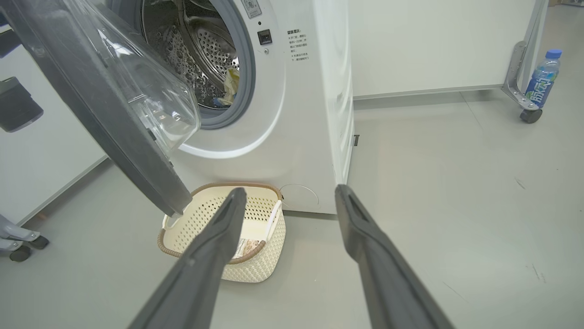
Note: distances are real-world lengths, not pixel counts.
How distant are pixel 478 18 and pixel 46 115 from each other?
68.44 inches

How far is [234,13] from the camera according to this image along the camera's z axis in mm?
358

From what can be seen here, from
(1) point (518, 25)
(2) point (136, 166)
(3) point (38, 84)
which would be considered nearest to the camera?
(2) point (136, 166)

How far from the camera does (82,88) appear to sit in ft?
0.661

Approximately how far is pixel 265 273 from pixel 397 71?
0.885 meters

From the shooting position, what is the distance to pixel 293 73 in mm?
377

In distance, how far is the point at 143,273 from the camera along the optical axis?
0.623 m

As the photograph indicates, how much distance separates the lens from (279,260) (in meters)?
0.552

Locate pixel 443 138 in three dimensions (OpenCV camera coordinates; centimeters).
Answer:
(54.0, -8.4, 76.8)

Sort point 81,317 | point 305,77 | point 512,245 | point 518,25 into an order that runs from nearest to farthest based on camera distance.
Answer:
point 305,77 < point 512,245 < point 81,317 < point 518,25

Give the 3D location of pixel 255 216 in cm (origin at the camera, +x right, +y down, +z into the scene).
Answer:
(-9.7, 15.6, 65.2)

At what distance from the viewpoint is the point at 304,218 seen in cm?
63.6

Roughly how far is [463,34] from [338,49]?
0.635 m

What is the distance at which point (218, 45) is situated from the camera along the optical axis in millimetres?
701

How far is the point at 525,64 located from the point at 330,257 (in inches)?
38.80

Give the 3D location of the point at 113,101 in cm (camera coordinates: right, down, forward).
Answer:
(-17.5, -6.1, 22.1)

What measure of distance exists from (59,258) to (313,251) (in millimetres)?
899

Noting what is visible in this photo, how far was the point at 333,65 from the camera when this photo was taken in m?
0.427

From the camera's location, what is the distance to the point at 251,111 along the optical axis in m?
0.477

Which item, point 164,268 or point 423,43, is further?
point 423,43

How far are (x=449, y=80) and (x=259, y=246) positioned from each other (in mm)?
960

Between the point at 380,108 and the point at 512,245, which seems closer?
the point at 512,245

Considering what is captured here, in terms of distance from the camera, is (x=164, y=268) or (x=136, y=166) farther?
(x=164, y=268)
